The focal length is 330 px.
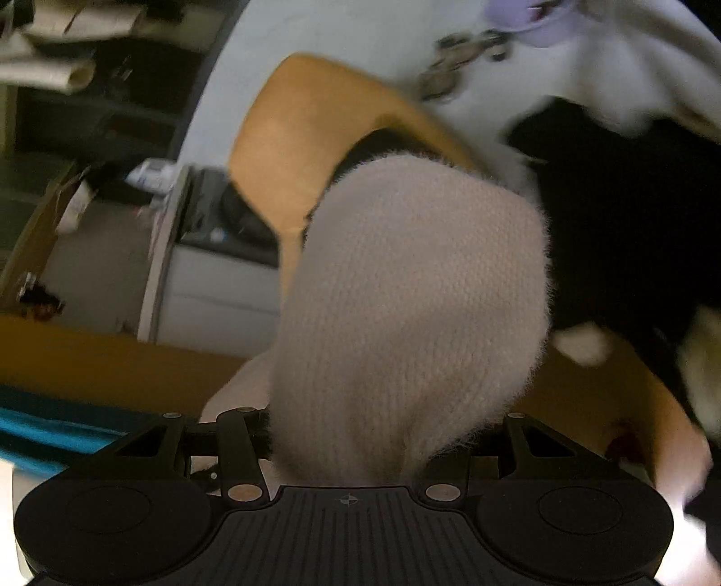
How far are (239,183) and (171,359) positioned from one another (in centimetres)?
71.7

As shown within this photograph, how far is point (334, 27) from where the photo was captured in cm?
117.9

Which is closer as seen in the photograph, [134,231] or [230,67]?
[230,67]

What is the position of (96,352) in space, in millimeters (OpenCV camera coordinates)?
(-914, 137, 1005)

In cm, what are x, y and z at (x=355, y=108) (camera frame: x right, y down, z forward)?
(2.5, -43.5, 62.0)

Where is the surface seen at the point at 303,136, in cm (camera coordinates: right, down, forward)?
(-9.0, -40.4, 69.1)

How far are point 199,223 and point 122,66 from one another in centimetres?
111.7

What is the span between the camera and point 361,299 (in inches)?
3.14

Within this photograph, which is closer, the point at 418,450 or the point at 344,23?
the point at 418,450

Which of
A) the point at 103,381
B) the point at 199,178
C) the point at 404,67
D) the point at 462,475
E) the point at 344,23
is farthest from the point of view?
the point at 199,178

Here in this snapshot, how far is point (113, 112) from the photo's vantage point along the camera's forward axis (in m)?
1.408

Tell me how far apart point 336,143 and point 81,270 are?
1748 mm

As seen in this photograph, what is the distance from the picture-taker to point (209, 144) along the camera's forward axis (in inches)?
65.57

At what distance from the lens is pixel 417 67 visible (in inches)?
55.32

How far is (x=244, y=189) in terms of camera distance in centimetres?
82.5

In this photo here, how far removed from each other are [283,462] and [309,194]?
2.602ft

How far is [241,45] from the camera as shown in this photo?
3.935 feet

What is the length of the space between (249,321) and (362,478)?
147.2 centimetres

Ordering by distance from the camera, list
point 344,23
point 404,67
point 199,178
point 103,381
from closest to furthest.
1. point 103,381
2. point 344,23
3. point 404,67
4. point 199,178

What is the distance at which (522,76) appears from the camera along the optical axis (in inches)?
36.84

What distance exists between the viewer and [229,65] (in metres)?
1.282

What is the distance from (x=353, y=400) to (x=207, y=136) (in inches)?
79.20
